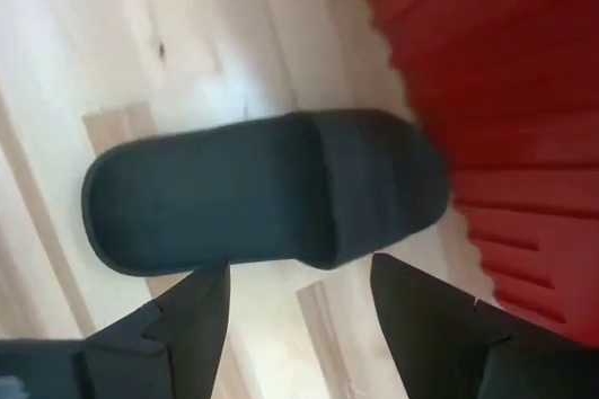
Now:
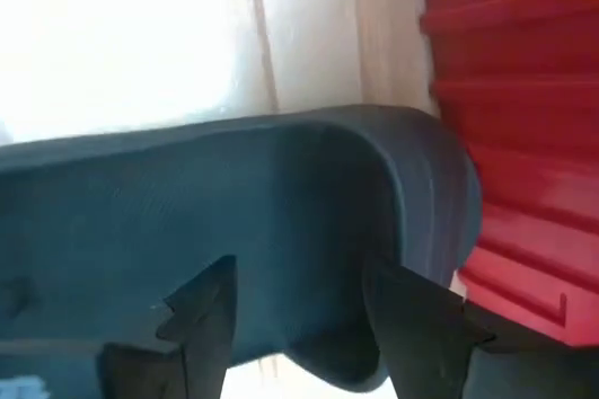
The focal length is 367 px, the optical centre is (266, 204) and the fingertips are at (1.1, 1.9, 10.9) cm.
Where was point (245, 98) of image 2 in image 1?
[270, 98]
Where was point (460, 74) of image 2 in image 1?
[423, 89]
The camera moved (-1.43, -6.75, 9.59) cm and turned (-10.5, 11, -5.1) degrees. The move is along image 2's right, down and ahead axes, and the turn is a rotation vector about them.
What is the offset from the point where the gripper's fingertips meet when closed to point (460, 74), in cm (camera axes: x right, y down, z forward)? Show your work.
In image 1: (423, 89)
Lens distortion: small
With the camera's turn undone = (423, 89) rotated by (10.5, -11, 5.1) degrees = (365, 32)
Parallax in x = 365 - 460 = -95 px
Pixels from centre = 365 - 266 = 99 px
Depth = (focal length * move right - pixels from centre * move ahead) / parallax = (367 * (-1.43) - 99 * 9.59) / (-95) = (-524.81 - 949.41) / (-95) = -1474.22 / (-95) = 15.5 cm
Right of the camera = (x - centre x) * depth / focal length = (460 - 266) * 15.5 / 367 = 8.2 cm
Down from the camera = (y - centre y) * depth / focal length = (74 - 204) * 15.5 / 367 = -5.5 cm
Offset = (right, down, depth) - fingertips = (8.2, -5.5, 15.5) - (1.1, 1.9, 10.9) = (7.1, -7.4, 4.6) cm
Between the fingers? no
